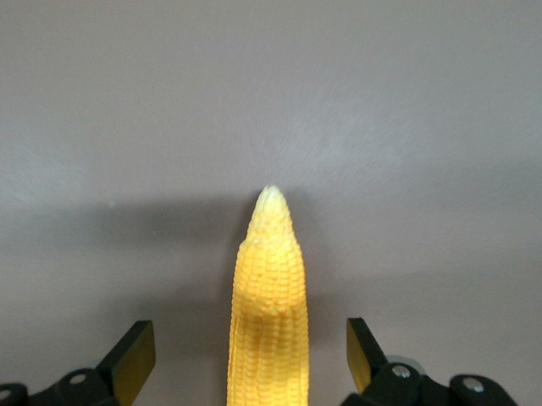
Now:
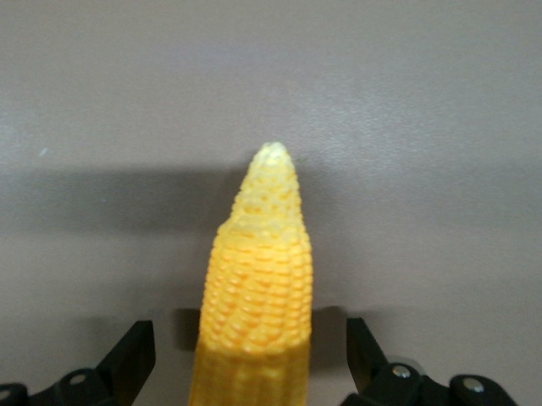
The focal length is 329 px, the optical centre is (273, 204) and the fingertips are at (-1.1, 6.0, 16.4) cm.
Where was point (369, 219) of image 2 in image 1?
[342, 230]
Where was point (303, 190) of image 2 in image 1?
[293, 215]
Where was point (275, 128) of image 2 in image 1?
[270, 173]
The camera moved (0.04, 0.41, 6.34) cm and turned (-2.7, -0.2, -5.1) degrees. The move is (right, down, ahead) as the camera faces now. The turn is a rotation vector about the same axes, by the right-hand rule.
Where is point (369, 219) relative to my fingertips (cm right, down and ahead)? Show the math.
Same point in image 1: (342, 230)
Lens distortion: small
With the camera's turn undone = (342, 230) rotated by (2.7, 0.2, 5.1) degrees = (341, 221)
Parallax in x = 341 - 369 = -28 px
Pixels from centre = 341 - 273 = 68 px
Depth = (focal length * move right - pixels from centre * move ahead) / parallax = (329 * 0.04 - 68 * 6.34) / (-28) = (13.16 - 431.12) / (-28) = -417.96 / (-28) = 14.9 cm
Right of the camera = (x - centre x) * depth / focal length = (369 - 273) * 14.9 / 329 = 4.3 cm
Down from the camera = (y - centre y) * depth / focal length = (219 - 204) * 14.9 / 329 = 0.7 cm
Offset = (right, down, depth) - fingertips = (4.3, 0.7, 14.9) - (-1.1, 6.0, 16.4) = (5.4, -5.3, -1.5) cm
Between the fingers? no
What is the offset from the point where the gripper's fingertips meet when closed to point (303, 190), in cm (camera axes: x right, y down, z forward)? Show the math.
Same point in image 1: (293, 215)
Lens distortion: small, but the point shifts too little to triangulate reliably
Estimated depth ~ 14.7 cm
Right of the camera = (x - centre x) * depth / focal length = (303 - 273) * 14.7 / 329 = 1.3 cm
Down from the camera = (y - centre y) * depth / focal length = (190 - 204) * 14.7 / 329 = -0.6 cm
Offset = (right, down, depth) - fingertips = (1.3, -0.6, 14.7) - (-1.1, 6.0, 16.4) = (2.4, -6.6, -1.7) cm
Between the fingers? no
